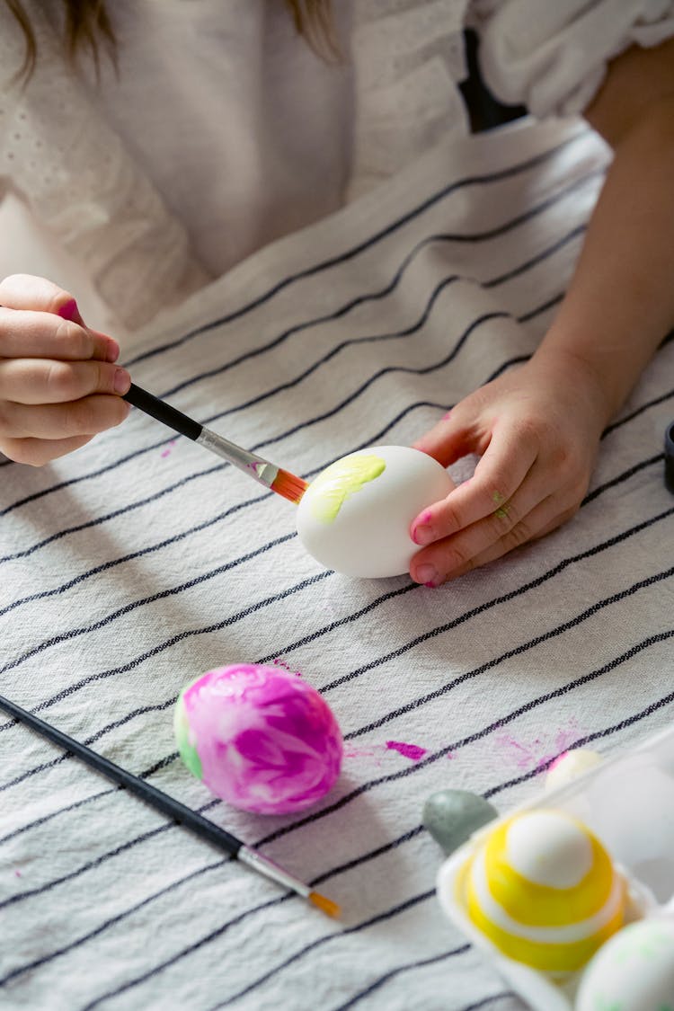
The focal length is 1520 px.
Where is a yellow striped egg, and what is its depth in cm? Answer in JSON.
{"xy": [545, 890], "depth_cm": 42.3}
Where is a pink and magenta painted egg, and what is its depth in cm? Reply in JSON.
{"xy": [259, 738], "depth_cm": 47.3}
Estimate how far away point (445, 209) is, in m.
0.71
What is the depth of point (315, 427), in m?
0.63
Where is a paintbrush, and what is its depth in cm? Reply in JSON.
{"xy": [219, 446], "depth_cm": 57.7}
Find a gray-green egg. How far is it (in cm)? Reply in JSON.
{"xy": [456, 816], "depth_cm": 47.5}
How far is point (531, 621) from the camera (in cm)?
54.5
